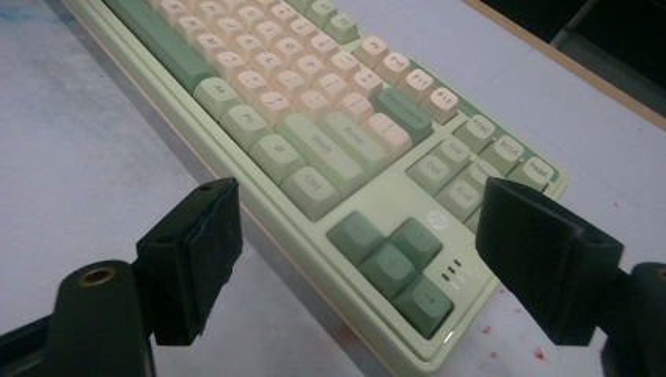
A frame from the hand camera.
If this image were projected onto a thin screen and watched from behind the screen, would the Ctrl key @ (313,193) appear to the right or left of the long green spacebar? Left
Which side of the Ctrl key @ (313,193), right or left, should a spoon go if it must sit between the Ctrl key @ (313,193) and the long green spacebar in the picture? Left
